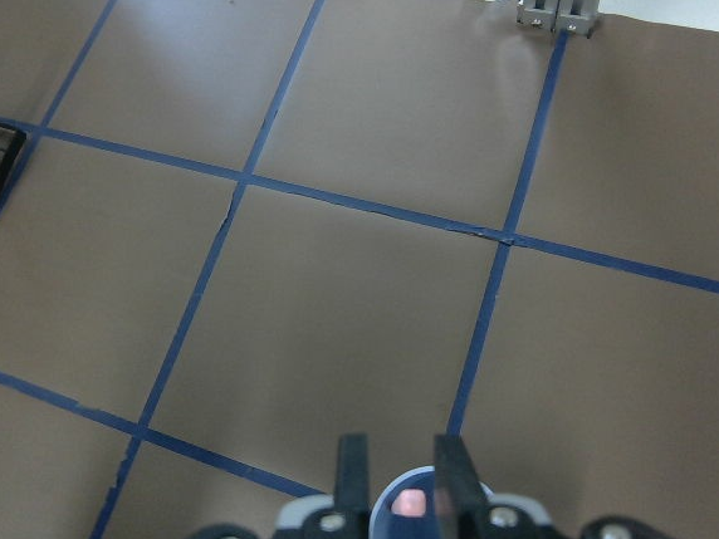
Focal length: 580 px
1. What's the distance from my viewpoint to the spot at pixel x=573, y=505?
40.9cm
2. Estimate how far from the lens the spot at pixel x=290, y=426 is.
46.1cm
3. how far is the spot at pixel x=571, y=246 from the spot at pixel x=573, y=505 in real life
19.3cm
